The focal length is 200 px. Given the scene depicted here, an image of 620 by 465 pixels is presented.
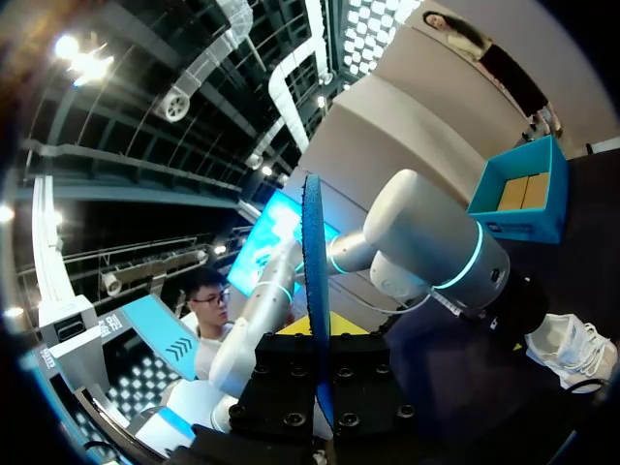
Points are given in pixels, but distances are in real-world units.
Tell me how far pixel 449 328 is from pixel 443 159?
1.532 m

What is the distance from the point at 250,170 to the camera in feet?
28.036

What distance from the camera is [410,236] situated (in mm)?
180

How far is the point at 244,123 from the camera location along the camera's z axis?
6.518 metres

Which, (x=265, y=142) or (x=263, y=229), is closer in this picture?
(x=263, y=229)

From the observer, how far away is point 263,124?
7359 mm

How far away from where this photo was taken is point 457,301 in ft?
0.685

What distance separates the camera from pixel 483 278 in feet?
0.561

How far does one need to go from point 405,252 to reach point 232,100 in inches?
306.47

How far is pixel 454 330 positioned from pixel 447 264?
515 mm

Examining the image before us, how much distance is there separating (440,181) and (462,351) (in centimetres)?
147.5

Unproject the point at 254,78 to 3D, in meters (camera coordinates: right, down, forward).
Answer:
(-2.408, -5.543, 5.187)

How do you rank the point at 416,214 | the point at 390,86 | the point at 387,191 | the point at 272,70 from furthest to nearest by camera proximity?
the point at 272,70
the point at 390,86
the point at 387,191
the point at 416,214

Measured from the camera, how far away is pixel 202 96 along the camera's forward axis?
4.301 m

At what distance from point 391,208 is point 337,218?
1.798 metres

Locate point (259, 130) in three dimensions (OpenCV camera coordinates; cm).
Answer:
(-271.0, -454.7, 742.9)

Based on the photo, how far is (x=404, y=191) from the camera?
175 millimetres

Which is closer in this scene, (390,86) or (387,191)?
(387,191)

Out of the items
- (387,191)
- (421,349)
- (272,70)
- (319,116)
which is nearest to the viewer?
(387,191)

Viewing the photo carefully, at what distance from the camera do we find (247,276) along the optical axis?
1.825m

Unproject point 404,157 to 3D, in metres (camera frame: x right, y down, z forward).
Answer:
(0.675, -0.677, 1.518)

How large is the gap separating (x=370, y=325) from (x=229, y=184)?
8.312 metres

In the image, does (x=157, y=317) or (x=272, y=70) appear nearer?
(x=157, y=317)
